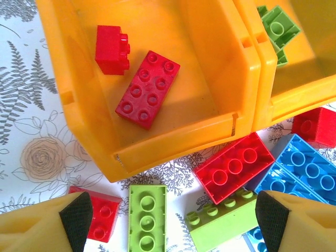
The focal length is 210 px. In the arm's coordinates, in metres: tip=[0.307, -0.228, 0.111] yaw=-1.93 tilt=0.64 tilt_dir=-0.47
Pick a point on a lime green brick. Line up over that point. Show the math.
Lime green brick: pixel (278, 26)
Spot straight below the gripper: (165, 184)
Offset right in the image ≈ 0.098 m
Offset up in the image ≈ 0.133 m
Image right, in the arm's axes = (cos(yaw), sin(yaw)) = (cos(-1.93), sin(-1.93)) = (-0.352, -0.936)
Image up, in the arm's axes = (-sin(yaw), cos(yaw)) = (0.936, -0.352)
Move = offset right · image right + offset up · image up = 0.098 · (-0.352, -0.936) + 0.133 · (0.936, -0.352) = (0.090, -0.139) m
New position = tip + move = (0.307, -0.228) + (0.090, -0.139) = (0.397, -0.367) m
Distance to move = √(0.090² + (-0.139)²) = 0.166 m
Lined up already (within 0.02 m)? 0.166 ≥ 0.02, so no
